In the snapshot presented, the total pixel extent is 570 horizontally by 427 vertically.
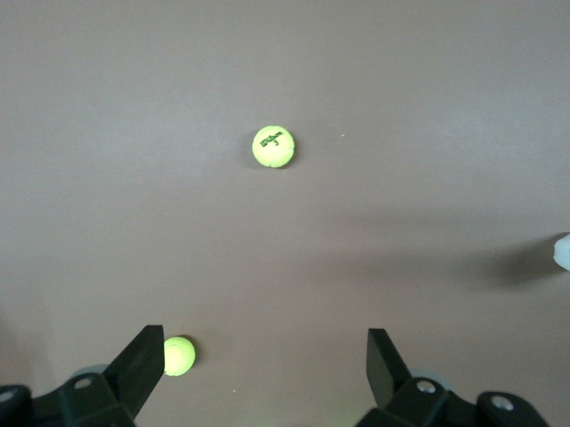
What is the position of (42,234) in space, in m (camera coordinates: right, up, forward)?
(-0.455, -0.032, 0.634)

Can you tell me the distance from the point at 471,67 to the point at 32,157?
31.12 inches

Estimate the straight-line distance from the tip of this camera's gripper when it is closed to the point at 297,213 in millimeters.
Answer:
467

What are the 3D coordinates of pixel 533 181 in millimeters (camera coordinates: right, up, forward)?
(440, 65, 614)

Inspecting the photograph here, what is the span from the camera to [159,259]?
639mm

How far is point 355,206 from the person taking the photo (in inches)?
24.51

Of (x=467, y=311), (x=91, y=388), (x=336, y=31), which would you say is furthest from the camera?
(x=467, y=311)

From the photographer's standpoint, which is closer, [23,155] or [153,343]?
[153,343]

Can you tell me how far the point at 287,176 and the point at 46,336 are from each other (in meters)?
0.558

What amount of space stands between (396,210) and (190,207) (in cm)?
37.4

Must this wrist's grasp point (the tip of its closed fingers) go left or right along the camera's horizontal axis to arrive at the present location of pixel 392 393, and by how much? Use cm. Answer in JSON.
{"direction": "right", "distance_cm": 4.6}

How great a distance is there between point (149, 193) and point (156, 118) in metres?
0.133

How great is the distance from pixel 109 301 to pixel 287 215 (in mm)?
376

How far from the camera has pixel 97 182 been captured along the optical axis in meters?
0.621

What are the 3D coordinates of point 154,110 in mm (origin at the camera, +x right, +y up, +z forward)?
(-234, 187, 603)

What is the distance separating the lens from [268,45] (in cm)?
58.7

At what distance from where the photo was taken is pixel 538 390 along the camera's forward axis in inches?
26.29

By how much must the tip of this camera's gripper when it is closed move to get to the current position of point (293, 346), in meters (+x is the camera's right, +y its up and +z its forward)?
(0.021, -0.186, 0.496)

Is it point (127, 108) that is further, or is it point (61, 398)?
point (127, 108)

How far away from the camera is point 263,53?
589 millimetres

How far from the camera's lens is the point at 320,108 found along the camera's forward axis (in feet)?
1.969

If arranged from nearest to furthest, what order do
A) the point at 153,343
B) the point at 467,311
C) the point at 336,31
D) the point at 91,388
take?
the point at 91,388 < the point at 153,343 < the point at 336,31 < the point at 467,311

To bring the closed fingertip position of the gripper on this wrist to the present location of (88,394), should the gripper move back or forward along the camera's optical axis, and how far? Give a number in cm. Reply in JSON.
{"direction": "back", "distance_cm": 5.7}

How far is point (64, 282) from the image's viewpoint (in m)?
0.647

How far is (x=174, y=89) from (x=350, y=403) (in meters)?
0.676

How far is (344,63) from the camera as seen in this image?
589mm

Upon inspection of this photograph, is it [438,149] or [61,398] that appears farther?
[438,149]
